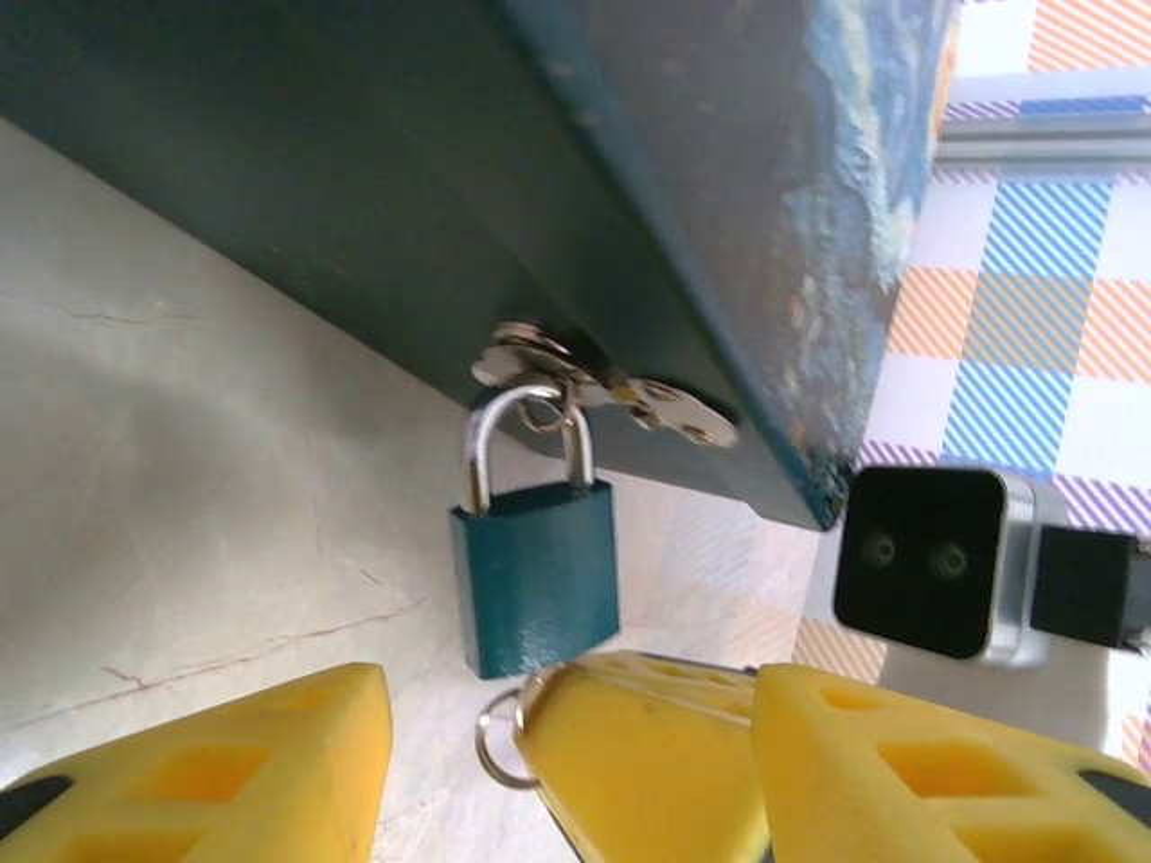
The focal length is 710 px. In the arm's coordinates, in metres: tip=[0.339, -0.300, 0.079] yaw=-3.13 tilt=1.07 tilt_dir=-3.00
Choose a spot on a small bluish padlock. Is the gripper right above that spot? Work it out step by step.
Small bluish padlock: at (533, 547)
Going straight down, the gripper lands at: (482, 668)
Offset right in the image ≈ 0.008 m
Offset up in the image ≈ 0.016 m
Image right, in the arm's axes = (cos(yaw), sin(yaw)) = (cos(-3.13), sin(-3.13)) = (-1.000, -0.012)
Image up, in the arm's axes = (-sin(yaw), cos(yaw)) = (0.012, -1.000)
Move = offset right · image right + offset up · image up = 0.008 · (-1.000, -0.012) + 0.016 · (0.012, -1.000) = (-0.008, -0.016) m
Goal = tip + move = (0.339, -0.300) + (-0.008, -0.016) = (0.331, -0.316) m
Length of the move = √((-0.008)² + (-0.016)²) = 0.018 m
Lined up (within 0.02 m)? 0.018 < 0.02, so yes
